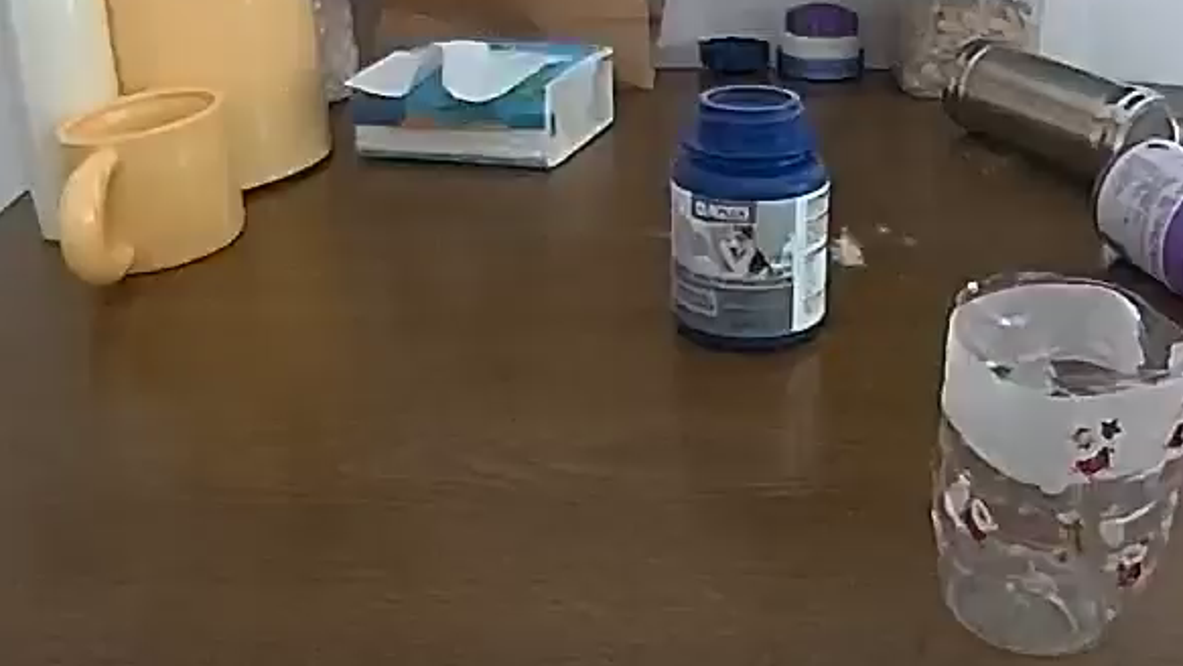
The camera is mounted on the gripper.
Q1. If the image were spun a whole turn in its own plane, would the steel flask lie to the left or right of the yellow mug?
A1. Right

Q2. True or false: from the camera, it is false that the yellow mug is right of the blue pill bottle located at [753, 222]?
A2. True

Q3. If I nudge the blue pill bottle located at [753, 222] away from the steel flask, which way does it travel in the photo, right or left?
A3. Left

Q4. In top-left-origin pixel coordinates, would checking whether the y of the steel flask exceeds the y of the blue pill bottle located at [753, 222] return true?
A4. No

